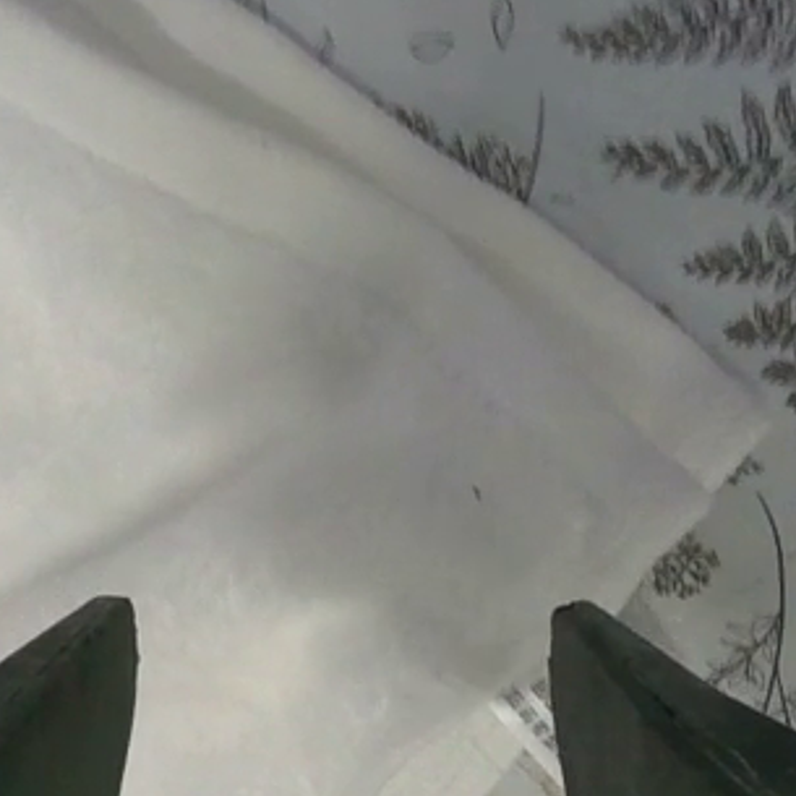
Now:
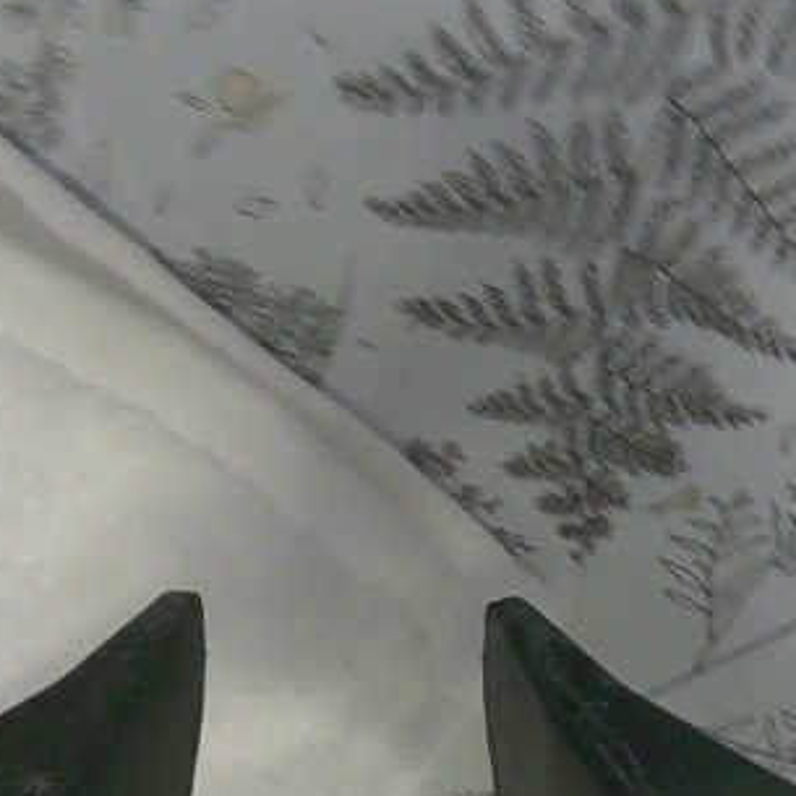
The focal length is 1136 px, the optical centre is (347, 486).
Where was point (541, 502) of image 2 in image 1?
[768, 371]
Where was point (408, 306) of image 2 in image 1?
[612, 153]
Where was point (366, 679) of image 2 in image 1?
[567, 562]
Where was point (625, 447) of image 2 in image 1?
out of view
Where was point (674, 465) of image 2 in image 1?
out of view
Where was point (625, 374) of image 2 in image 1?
out of view
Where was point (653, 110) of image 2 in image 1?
out of view
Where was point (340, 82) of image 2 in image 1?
out of view
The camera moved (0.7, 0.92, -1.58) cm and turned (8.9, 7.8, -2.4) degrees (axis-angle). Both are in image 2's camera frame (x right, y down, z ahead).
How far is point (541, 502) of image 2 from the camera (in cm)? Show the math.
In image 1: (768, 371)
Lens distortion: small
Without the rotation = (768, 371) rotated by (-8.9, -7.8, 2.4) degrees = (599, 563)
Disparity in y = 563 − 502 = 61 px
Pixels from centre = 563 − 486 = 77 px
Depth = (focal length × move down − pixels from centre × move ahead) ÷ disparity = (1136 × 0.92 − 77 × (-1.58)) ÷ 61 = (1045.12 − (-121.66)) ÷ 61 = 1166.78 ÷ 61 = 19.1 cm
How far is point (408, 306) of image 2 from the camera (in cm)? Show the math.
In image 1: (612, 153)
Lens distortion: small
Without the rotation = (612, 153) rotated by (-8.9, -7.8, 2.4) degrees = (456, 351)
Disparity in x = 456 − 408 = 48 px
Pixels from centre = 456 − 347 = 109 px
Depth = (focal length × move right − pixels from centre × move ahead) ÷ disparity = (1136 × 0.7 − 109 × (-1.58)) ÷ 48 = (795.2 − (-172.22)) ÷ 48 = 967.42 ÷ 48 = 20.2 cm
